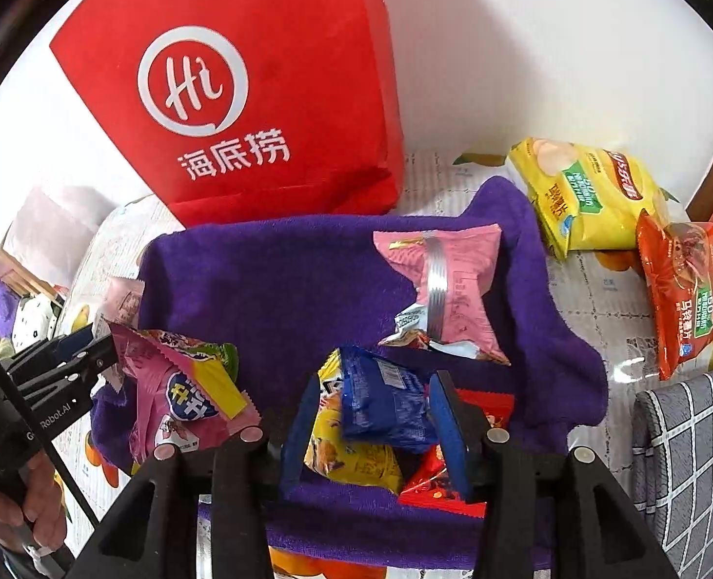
Question: Which one is more in the foreground, the pink-and-yellow packet at (184, 398) or the yellow chip bag at (583, 194)?
a: the yellow chip bag b: the pink-and-yellow packet
Answer: b

Question: Which lies at the greater depth: pixel (513, 315) or the blue snack packet at (385, 398)?
a: pixel (513, 315) b: the blue snack packet at (385, 398)
Answer: a

Question: Depth-wise, the yellow packet at (354, 452) or pixel (529, 213): which comes first?
a: pixel (529, 213) b: the yellow packet at (354, 452)
Answer: b

Question: If I'm looking through this camera, how far away is pixel (548, 331)?
a: 14.1 centimeters b: 8.3 centimeters c: 23.9 centimeters d: 4.9 centimeters
Answer: a

Question: What depth would a depth sensor at the camera report for the pink packet at (446, 281)?
a: 14.2 centimeters b: 20.3 centimeters
Answer: a

Question: Camera-to-red packet at (441, 486) range?
a: 22.4 centimeters b: 12.8 centimeters
Answer: b

